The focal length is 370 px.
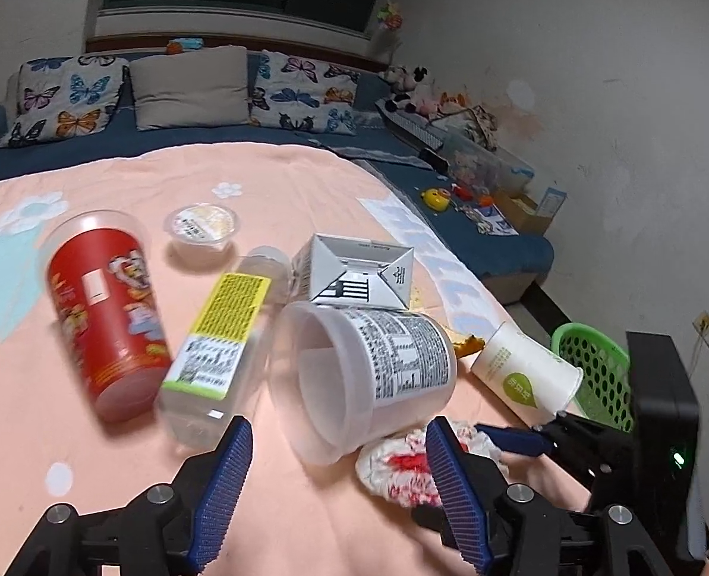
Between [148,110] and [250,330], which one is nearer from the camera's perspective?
[250,330]

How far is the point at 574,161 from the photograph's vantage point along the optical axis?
1.444 m

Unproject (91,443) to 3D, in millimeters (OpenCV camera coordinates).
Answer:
(-158, 89, 163)

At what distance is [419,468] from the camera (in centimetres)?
17.7

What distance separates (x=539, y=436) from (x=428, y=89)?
2.304 metres

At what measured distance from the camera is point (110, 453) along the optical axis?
16.4 cm

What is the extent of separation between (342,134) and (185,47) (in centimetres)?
101.3

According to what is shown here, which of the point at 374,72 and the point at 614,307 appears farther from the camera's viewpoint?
the point at 374,72

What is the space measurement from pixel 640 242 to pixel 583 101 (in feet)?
2.306

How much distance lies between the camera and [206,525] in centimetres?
6.5

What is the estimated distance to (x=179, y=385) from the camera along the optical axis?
159 mm

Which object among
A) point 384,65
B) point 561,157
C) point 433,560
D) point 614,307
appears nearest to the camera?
point 433,560

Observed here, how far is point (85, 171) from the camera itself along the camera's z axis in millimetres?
384

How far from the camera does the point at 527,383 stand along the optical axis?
0.254 m

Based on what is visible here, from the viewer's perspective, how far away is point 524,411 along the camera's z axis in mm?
256

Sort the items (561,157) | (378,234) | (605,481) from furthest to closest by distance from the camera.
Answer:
(561,157) → (378,234) → (605,481)

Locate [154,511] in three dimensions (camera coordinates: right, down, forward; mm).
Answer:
(-44, 48, 60)

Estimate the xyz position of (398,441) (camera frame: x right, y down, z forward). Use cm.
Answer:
(2.6, 8.6, 19.4)

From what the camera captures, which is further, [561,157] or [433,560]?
[561,157]

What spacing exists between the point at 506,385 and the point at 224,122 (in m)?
1.820

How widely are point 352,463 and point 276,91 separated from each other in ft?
6.412

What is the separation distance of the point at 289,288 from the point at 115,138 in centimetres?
154.0

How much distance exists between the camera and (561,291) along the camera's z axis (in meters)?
1.601
